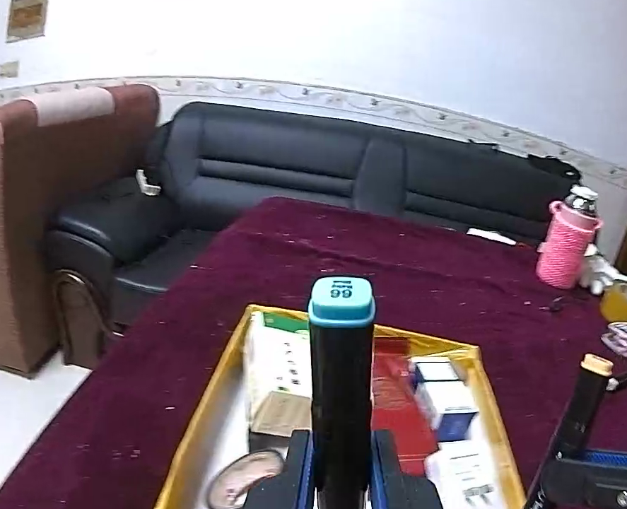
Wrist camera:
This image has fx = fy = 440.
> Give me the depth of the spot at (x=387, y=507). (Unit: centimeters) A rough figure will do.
approximately 8cm
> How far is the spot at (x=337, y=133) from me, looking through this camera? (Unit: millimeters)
approximately 1640mm
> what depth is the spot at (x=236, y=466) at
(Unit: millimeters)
approximately 245mm
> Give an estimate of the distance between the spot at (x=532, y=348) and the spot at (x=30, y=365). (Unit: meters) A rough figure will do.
approximately 1.51m
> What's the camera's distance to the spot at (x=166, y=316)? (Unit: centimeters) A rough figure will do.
approximately 43cm
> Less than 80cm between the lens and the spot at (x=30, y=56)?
no
